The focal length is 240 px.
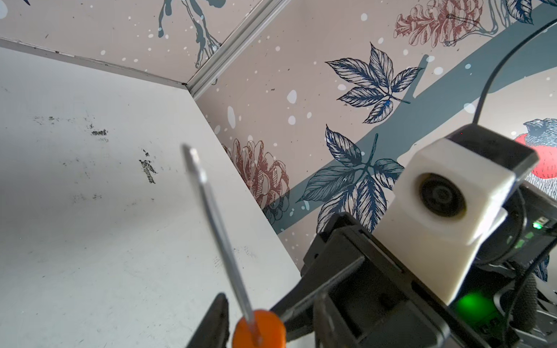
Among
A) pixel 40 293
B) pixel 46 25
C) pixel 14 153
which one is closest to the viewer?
pixel 40 293

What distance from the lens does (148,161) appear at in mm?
438

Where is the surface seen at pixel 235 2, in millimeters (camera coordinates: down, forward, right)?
(-408, 596, -110)

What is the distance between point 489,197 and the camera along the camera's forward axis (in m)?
0.095

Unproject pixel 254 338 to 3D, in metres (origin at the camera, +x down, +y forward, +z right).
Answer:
(0.051, 0.083, -0.008)

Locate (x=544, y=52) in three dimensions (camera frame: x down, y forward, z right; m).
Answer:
(-0.233, 0.506, 0.542)

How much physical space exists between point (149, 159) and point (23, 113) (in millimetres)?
175

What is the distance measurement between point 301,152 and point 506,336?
1.775 feet

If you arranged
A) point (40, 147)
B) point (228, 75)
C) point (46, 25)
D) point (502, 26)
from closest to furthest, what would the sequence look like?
point (40, 147)
point (46, 25)
point (502, 26)
point (228, 75)

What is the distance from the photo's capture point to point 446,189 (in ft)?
0.352

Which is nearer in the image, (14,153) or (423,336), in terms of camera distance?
(423,336)

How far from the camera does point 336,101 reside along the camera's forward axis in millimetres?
643

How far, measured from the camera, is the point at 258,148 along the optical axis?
74.0 centimetres

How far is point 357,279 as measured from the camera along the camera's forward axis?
14.4cm

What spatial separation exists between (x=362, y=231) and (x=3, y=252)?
0.331m

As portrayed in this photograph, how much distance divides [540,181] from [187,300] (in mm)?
735

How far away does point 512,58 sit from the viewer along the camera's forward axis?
523mm

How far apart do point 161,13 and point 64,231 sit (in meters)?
0.440

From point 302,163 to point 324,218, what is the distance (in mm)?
159

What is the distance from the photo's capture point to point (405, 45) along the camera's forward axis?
577 millimetres

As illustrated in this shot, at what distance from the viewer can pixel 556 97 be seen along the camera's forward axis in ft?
1.678

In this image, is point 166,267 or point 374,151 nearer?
point 166,267

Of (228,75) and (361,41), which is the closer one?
(361,41)
